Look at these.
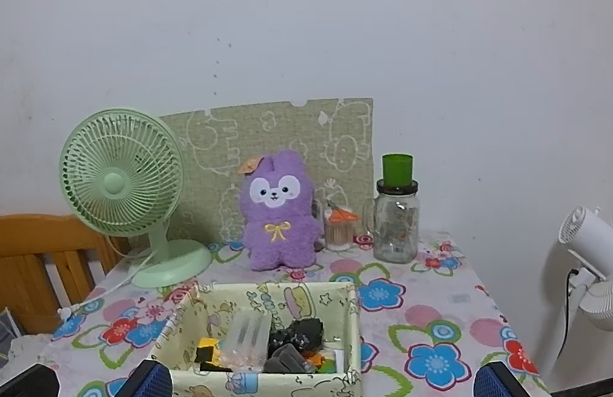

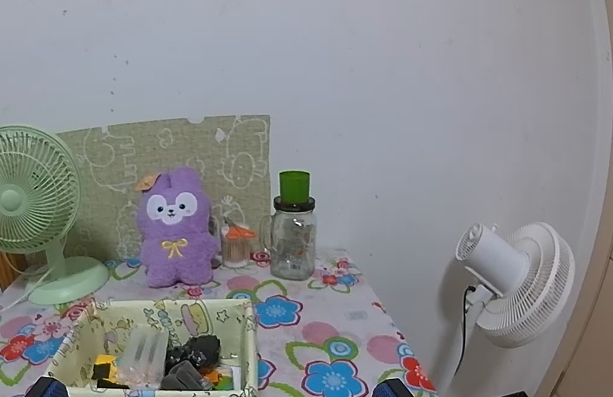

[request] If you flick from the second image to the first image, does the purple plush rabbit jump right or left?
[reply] right
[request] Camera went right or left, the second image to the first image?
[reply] left
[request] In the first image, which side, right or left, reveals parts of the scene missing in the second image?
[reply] left
